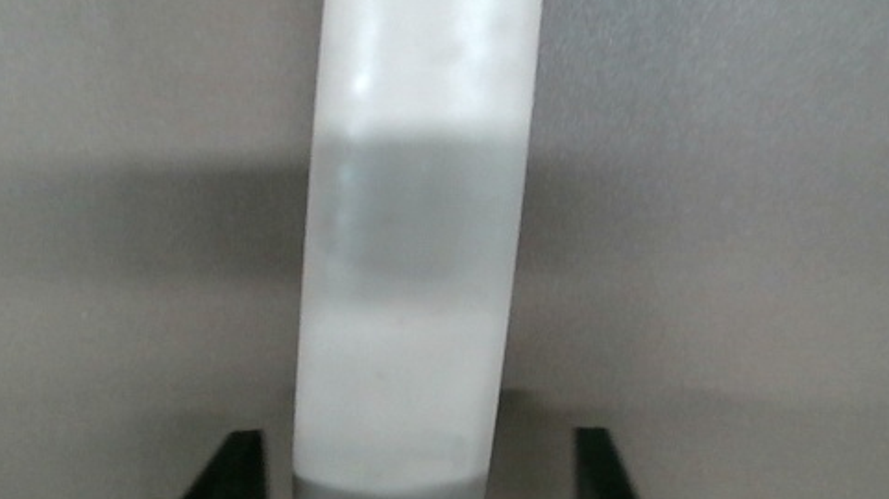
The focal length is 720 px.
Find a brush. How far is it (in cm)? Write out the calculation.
Location: (416, 248)
Opposite edges: (306, 232), (516, 251)
Size in pixels = sqrt((516 - 306)**2 + (251 - 232)**2) = 211 px
Real size ~ 3.9 cm
Depth = focal length * real size / size in pixels = 720 * 3.9 / 211 = 13.3 cm
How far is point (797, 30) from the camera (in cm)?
16.4
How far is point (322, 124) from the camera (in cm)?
12.8
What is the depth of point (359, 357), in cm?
12.6
